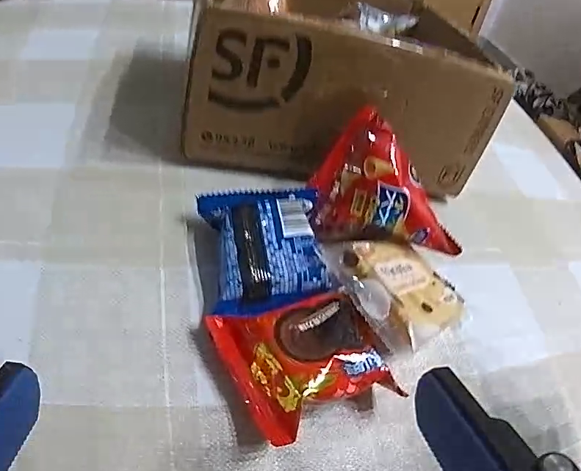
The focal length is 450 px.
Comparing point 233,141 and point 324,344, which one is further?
point 233,141

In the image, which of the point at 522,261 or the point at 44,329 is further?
the point at 522,261

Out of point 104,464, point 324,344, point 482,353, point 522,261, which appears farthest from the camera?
point 522,261

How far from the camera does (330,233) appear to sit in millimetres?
309

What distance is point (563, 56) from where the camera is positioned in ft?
7.066

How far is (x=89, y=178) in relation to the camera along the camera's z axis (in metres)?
0.300

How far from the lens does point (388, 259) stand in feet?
0.929

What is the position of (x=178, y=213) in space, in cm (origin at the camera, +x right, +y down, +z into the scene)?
(-7.6, -1.5, 30.1)

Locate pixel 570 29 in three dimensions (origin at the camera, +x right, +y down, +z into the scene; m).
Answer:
(1.688, -1.183, 2.074)

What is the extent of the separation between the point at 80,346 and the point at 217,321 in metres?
0.076

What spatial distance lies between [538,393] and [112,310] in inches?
11.75

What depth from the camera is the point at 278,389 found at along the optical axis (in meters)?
0.211

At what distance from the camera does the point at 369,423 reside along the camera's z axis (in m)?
0.238

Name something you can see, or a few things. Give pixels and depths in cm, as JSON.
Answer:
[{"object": "blue cookie pack", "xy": [266, 254], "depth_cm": 26.3}, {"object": "open SF cardboard box", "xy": [336, 100], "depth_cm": 30.5}, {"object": "red chocolate-pie pack", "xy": [299, 357], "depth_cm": 22.2}, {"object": "red triangular bag", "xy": [376, 196], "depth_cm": 29.9}, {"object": "pale cracker pack", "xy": [409, 291], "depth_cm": 27.1}]

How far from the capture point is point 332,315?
0.244m

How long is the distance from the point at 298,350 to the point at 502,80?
0.250 metres

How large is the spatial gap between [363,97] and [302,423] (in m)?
0.216

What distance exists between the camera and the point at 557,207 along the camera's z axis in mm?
457
